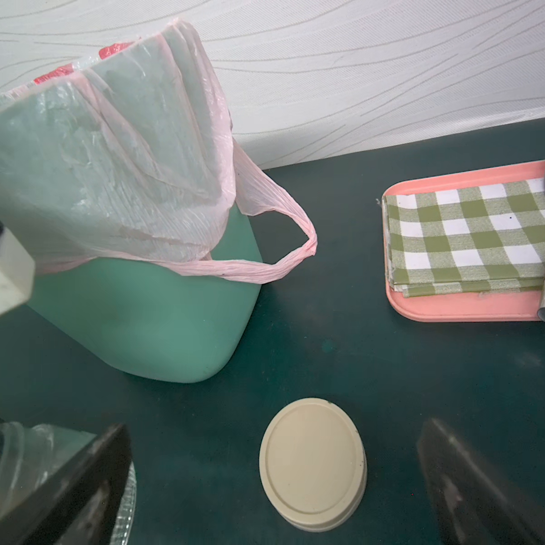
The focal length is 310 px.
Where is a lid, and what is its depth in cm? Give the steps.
Location: (311, 460)
Opposite edges: (259, 464), (365, 464)
Size in the image = 365 − 259 = 106 px
Actual size ≈ 7.8 cm
Depth = focal length × actual size / size in the image = 310 × 7.8 / 106 = 22.8 cm
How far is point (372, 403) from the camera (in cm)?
25.9
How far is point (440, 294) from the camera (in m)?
0.299
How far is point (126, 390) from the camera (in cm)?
34.4
